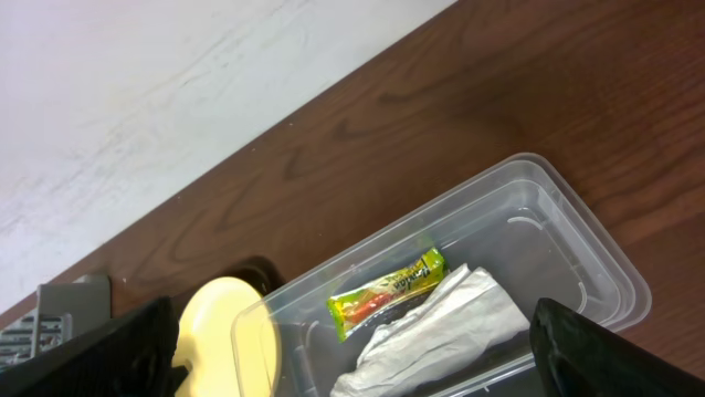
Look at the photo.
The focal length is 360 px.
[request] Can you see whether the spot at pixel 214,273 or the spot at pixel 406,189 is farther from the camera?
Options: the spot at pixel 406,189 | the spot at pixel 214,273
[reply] the spot at pixel 214,273
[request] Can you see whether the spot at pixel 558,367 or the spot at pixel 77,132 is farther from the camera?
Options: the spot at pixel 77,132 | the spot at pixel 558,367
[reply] the spot at pixel 77,132
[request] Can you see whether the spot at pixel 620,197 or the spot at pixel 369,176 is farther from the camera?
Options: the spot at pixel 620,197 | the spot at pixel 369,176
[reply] the spot at pixel 369,176
